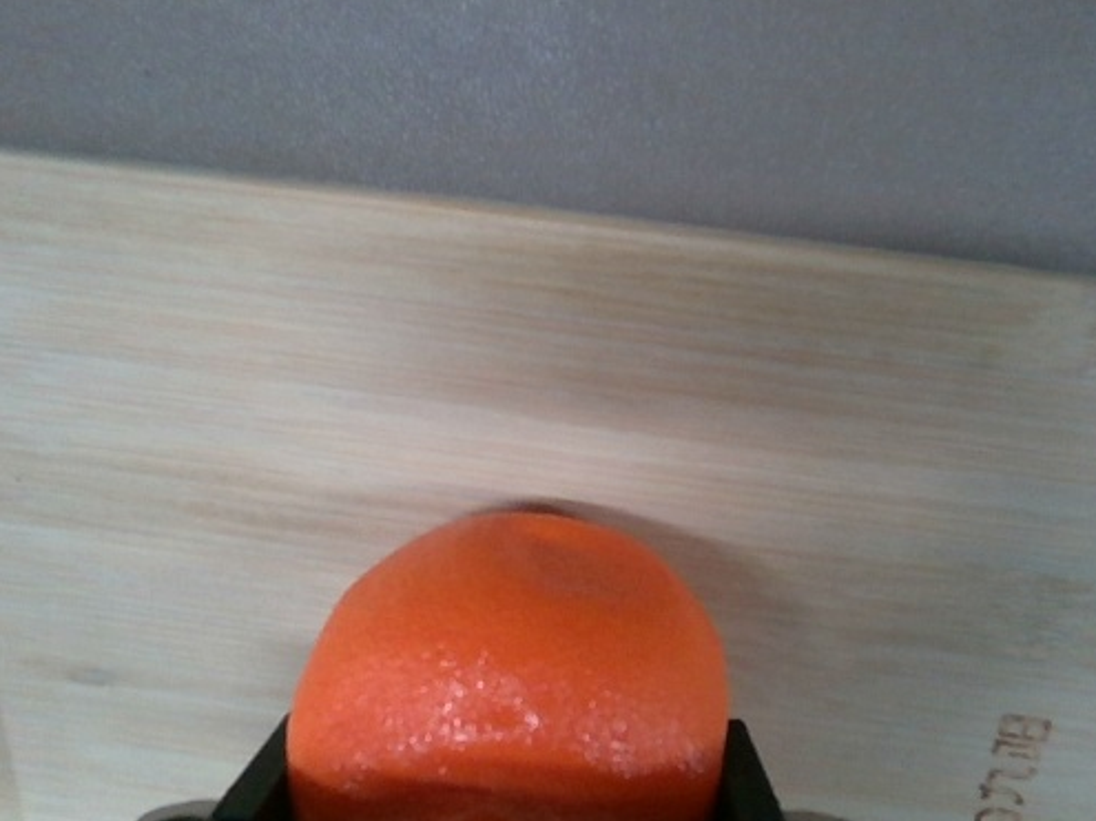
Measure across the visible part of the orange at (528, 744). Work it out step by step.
Real size ≈ 6.6 cm
Edges: (294, 704), (717, 778)
Size in pixels = √((717 − 294)² + (778 − 704)²) = 429 px
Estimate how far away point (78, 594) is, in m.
0.179
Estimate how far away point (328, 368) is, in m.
0.160
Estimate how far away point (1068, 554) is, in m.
0.160
